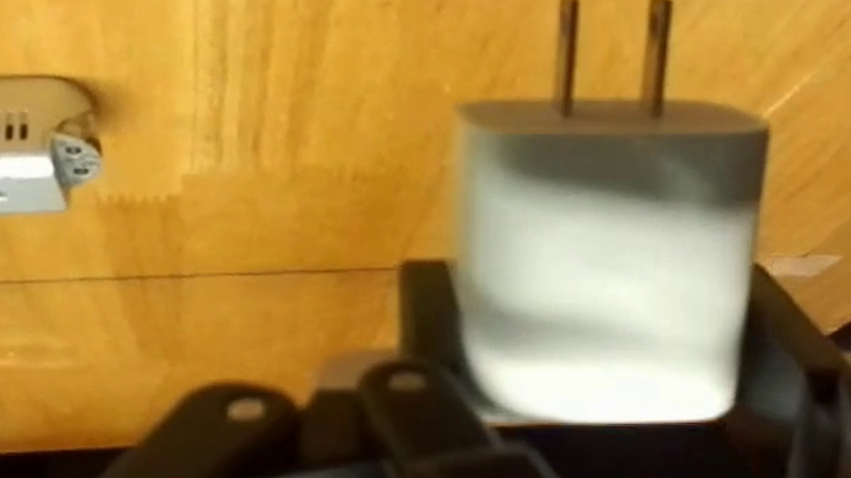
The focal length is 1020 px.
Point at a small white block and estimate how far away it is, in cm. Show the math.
Pixel: (616, 223)
Edges: (458, 203), (758, 216)
Size in pixels = sqrt((758 - 458)^2 + (216 - 203)^2) = 300 px
Real size ≈ 4.2 cm
Distance from the camera = focal length * real size / size in pixels = 1020 * 4.2 / 300 = 14.3 cm
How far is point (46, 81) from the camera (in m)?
0.232
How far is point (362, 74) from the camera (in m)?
0.246
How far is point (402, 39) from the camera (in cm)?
23.4
